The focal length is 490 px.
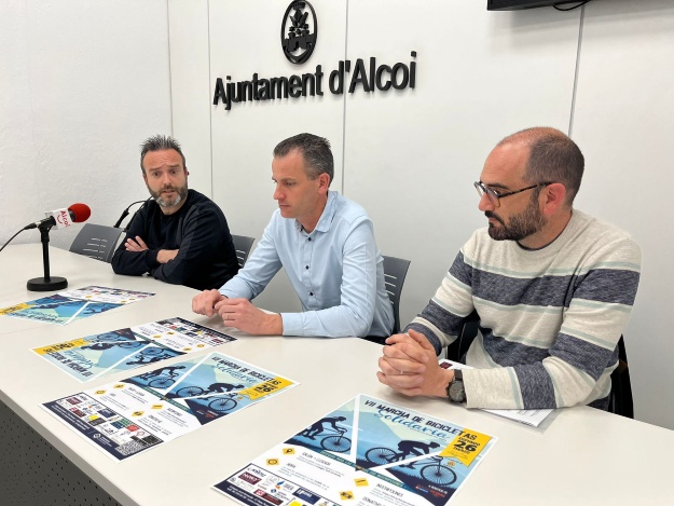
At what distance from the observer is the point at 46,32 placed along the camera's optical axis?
354 centimetres

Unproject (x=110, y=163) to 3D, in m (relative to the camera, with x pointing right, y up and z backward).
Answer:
(-1.84, 0.73, -3.98)

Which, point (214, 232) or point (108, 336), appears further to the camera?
point (214, 232)

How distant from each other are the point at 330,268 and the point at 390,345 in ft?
2.74

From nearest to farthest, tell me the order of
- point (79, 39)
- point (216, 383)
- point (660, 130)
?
1. point (216, 383)
2. point (660, 130)
3. point (79, 39)

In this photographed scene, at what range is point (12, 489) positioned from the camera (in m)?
1.56

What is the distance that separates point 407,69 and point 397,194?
2.33 ft

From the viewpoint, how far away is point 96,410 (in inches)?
44.6

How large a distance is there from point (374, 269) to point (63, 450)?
1.18 meters

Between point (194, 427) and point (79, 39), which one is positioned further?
point (79, 39)

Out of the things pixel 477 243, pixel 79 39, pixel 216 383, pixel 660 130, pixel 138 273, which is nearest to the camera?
pixel 216 383

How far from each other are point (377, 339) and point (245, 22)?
8.95ft

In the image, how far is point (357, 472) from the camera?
0.92 meters

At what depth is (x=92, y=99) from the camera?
383cm

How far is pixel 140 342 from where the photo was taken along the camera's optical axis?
1.57m

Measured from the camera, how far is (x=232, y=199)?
3.95 metres

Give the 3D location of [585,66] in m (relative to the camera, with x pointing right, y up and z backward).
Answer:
(1.11, 0.83, -2.19)

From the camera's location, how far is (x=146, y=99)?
4164 millimetres

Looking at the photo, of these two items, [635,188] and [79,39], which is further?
[79,39]

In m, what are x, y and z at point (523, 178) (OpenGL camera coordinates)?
(0.50, 0.20, -1.31)

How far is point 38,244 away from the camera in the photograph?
11.3 ft

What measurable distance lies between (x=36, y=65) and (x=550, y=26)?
339 centimetres

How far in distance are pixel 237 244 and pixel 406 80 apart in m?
1.37
